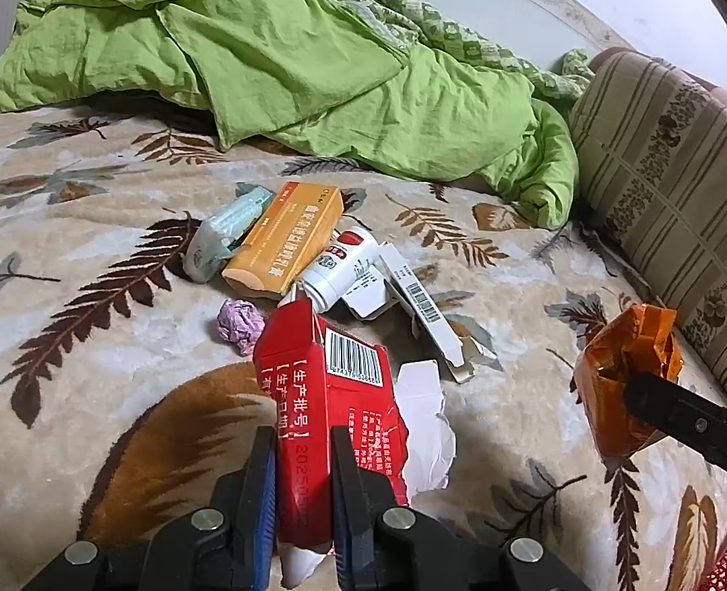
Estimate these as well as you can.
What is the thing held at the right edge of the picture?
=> It is a crumpled, shiny orange wrapper or packet.
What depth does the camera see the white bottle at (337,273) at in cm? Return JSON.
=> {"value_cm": 26.2}
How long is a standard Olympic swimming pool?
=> 50 metres
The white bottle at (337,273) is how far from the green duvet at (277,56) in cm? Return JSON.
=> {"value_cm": 38.8}
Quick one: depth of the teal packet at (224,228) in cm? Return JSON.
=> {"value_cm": 25.3}
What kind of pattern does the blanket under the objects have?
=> Leaves and fern-like fronds
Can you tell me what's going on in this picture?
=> Black gripper jaws are at a torn red box on a patterned blanket, with other packages and scraps lying around and a green cover behind.
